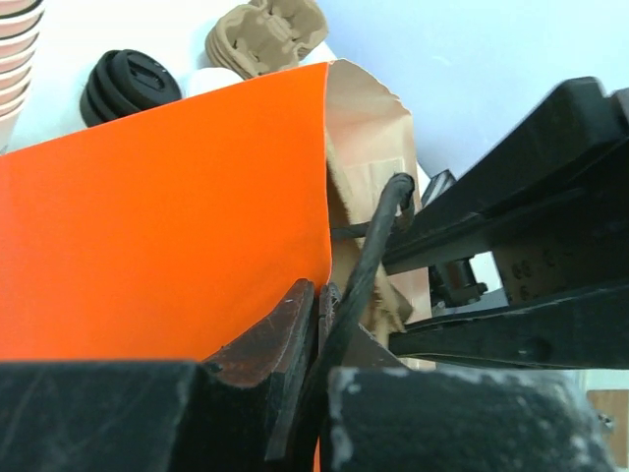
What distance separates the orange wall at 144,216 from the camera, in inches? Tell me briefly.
About 7.1 in.
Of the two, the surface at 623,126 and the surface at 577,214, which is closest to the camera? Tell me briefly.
The surface at 623,126 is closer.
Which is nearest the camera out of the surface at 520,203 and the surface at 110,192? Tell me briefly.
The surface at 520,203 is the nearer one.
